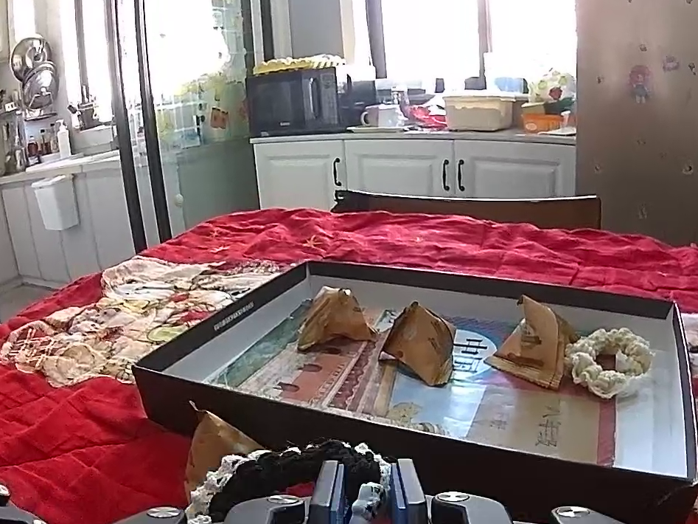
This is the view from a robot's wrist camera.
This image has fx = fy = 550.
Between the claim that the cream scrunchie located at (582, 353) is further left than the brown packet located at (418, 339) and the claim that the brown packet located at (418, 339) is further left than the cream scrunchie, which is correct, the second claim or the first claim? the second claim
On a centred gripper, which side is a bumper pad against the cream scrunchie least needed, right or left? left
